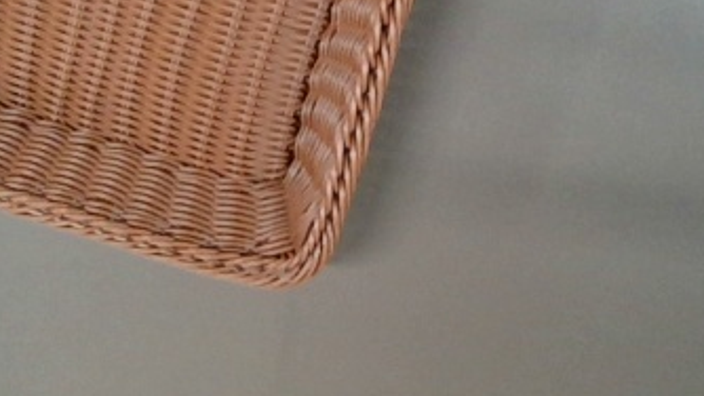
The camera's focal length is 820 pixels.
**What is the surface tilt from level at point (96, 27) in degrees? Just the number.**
1

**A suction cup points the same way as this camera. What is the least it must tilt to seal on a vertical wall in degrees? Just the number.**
71

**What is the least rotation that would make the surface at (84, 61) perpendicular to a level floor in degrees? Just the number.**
90

